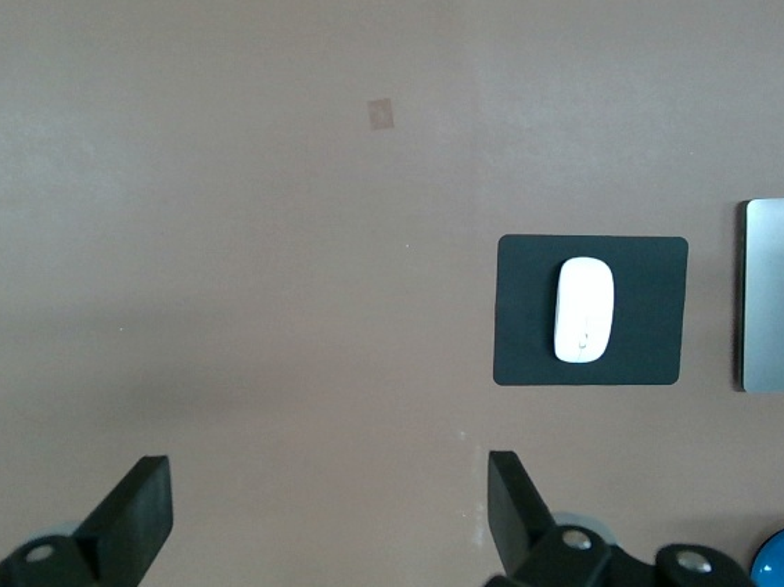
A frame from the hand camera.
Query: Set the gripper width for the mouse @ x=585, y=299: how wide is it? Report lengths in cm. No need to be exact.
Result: Approx. 6 cm.
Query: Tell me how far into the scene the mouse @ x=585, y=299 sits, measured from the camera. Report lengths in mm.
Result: Approx. 559 mm.
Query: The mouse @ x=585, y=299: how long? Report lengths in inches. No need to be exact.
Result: Approx. 4 in.
